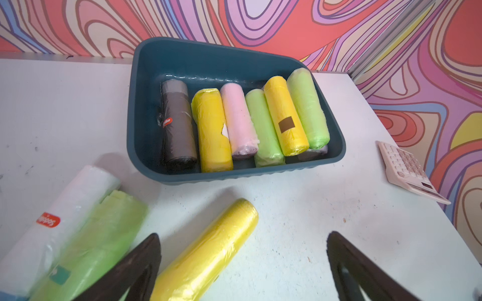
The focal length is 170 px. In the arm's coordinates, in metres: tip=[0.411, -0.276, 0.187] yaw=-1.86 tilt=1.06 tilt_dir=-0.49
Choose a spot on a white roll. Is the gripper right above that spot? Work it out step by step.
White roll: at (60, 209)
Where the gripper would land: (207, 251)
Offset right in the image ≈ -0.158 m
Offset up in the image ≈ 0.036 m
Image right, in the arm's axes = (cos(yaw), sin(yaw)) = (cos(-1.86), sin(-1.86)) = (-0.285, -0.958)
Image up, in the arm's axes = (-sin(yaw), cos(yaw)) = (0.958, -0.285)
Move = offset right × image right + offset up × image up = -0.158 × (-0.285, -0.958) + 0.036 × (0.958, -0.285) = (0.080, 0.141) m
Goal = tip + move = (0.411, -0.276) + (0.080, 0.141) = (0.491, -0.135) m
Length of the move = √(0.080² + 0.141²) = 0.162 m
Lined up (within 0.02 m)? 0.162 ≥ 0.02, so no
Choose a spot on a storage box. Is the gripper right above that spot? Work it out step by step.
Storage box: at (234, 175)
Where the gripper would land: (207, 251)
Offset right in the image ≈ 0.022 m
Offset up in the image ≈ 0.080 m
Image right, in the arm's axes = (cos(yaw), sin(yaw)) = (cos(-1.86), sin(-1.86)) = (-0.285, -0.958)
Image up, in the arm's axes = (-sin(yaw), cos(yaw)) = (0.958, -0.285)
Move = offset right × image right + offset up × image up = 0.022 × (-0.285, -0.958) + 0.080 × (0.958, -0.285) = (0.070, -0.044) m
Goal = tip + move = (0.411, -0.276) + (0.070, -0.044) = (0.481, -0.320) m
Length of the move = √(0.070² + (-0.044)²) = 0.083 m
Lined up (within 0.02 m)? 0.083 ≥ 0.02, so no
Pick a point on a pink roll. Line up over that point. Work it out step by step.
Pink roll: at (238, 117)
Where the gripper would land: (207, 251)
Offset right in the image ≈ 0.032 m
Offset up in the image ≈ 0.188 m
Image right, in the arm's axes = (cos(yaw), sin(yaw)) = (cos(-1.86), sin(-1.86)) = (-0.285, -0.958)
Image up, in the arm's axes = (-sin(yaw), cos(yaw)) = (0.958, -0.285)
Move = offset right × image right + offset up × image up = 0.032 × (-0.285, -0.958) + 0.188 × (0.958, -0.285) = (0.171, -0.084) m
Goal = tip + move = (0.411, -0.276) + (0.171, -0.084) = (0.582, -0.360) m
Length of the move = √(0.171² + (-0.084)²) = 0.191 m
Lined up before moving (within 0.02 m)? 0.191 ≥ 0.02, so no
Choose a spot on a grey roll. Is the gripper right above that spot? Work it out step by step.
Grey roll: at (179, 125)
Where the gripper would land: (207, 251)
Offset right in the image ≈ -0.060 m
Offset up in the image ≈ 0.160 m
Image right, in the arm's axes = (cos(yaw), sin(yaw)) = (cos(-1.86), sin(-1.86)) = (-0.285, -0.958)
Image up, in the arm's axes = (-sin(yaw), cos(yaw)) = (0.958, -0.285)
Move = offset right × image right + offset up × image up = -0.060 × (-0.285, -0.958) + 0.160 × (0.958, -0.285) = (0.170, 0.012) m
Goal = tip + move = (0.411, -0.276) + (0.170, 0.012) = (0.581, -0.264) m
Length of the move = √(0.170² + 0.012²) = 0.170 m
Lined up (within 0.02 m)? 0.170 ≥ 0.02, so no
